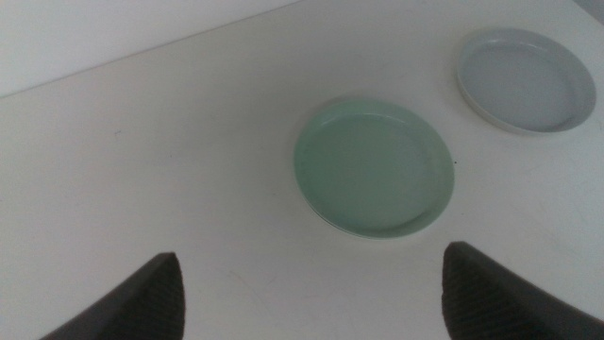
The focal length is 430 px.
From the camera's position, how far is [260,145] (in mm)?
535

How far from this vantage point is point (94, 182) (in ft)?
1.63

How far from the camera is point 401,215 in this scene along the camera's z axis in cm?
48.7

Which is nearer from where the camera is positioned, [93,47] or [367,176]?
[367,176]

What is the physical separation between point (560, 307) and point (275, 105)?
20.17 inches

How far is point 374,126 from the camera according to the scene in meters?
0.56

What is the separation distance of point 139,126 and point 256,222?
20.6 cm

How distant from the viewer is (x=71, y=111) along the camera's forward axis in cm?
55.2

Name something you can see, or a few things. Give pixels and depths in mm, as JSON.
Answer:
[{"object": "green bowl", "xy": [375, 167], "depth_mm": 522}]

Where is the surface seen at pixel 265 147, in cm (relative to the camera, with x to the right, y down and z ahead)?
(-5.1, -3.1, 53.3)

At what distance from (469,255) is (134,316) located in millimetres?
77

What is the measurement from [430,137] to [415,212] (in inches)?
4.34

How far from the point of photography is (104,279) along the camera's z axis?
1.434 feet

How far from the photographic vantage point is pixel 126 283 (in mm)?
97

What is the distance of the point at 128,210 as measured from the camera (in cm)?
48.0

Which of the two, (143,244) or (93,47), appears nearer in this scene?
(143,244)

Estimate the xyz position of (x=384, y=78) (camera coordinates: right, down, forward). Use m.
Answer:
(0.110, -0.132, 0.606)

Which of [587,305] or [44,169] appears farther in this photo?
[44,169]
